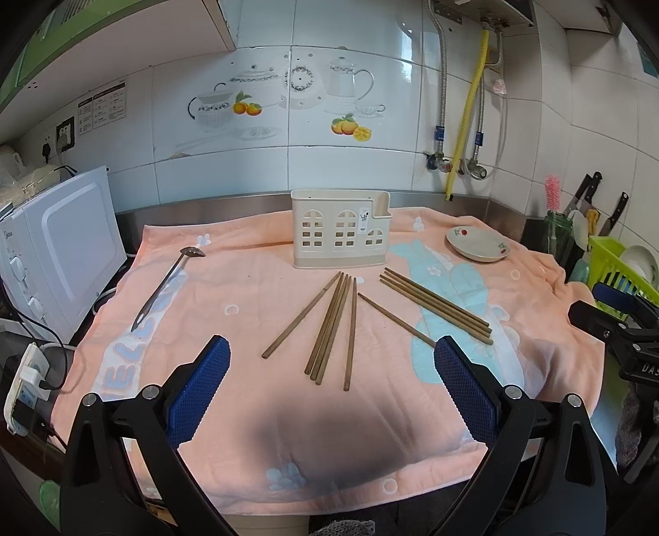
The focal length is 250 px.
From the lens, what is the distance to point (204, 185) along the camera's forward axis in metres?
0.52

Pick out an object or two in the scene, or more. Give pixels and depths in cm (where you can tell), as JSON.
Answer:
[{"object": "metal spoon", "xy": [149, 304], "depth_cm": 35.3}, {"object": "white microwave", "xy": [61, 247]}, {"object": "cream utensil holder", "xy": [339, 232], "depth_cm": 46.9}, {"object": "small dish", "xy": [477, 245], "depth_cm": 61.6}, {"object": "pink towel", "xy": [246, 412], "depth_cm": 23.4}]

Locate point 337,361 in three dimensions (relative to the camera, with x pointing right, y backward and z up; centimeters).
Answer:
(0.6, -30.9, -12.2)

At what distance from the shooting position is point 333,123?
520 millimetres

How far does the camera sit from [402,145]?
1.910 ft

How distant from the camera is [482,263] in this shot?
542 millimetres

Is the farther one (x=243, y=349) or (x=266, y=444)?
(x=243, y=349)

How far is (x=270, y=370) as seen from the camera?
0.29 meters

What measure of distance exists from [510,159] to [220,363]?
2.826 feet

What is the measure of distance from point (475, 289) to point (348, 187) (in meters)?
0.38

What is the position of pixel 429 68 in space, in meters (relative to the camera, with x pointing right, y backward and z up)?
(0.254, -0.476, 0.516)

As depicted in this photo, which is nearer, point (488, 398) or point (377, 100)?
point (488, 398)

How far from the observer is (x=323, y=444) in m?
0.21

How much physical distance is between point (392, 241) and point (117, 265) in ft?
2.23

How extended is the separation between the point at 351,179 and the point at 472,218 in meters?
0.39

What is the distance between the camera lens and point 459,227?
662 millimetres

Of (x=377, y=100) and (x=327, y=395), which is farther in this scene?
(x=377, y=100)

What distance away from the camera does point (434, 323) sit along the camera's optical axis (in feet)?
1.23
